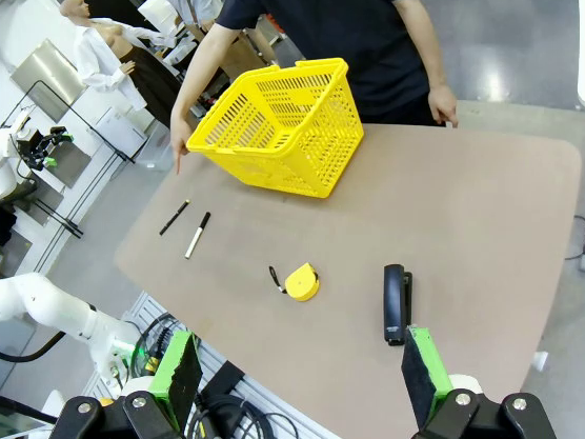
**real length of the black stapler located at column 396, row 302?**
11.8 cm

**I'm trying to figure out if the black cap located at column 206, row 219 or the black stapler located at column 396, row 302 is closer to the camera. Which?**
The black stapler

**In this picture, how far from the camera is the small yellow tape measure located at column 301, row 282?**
67.1 cm

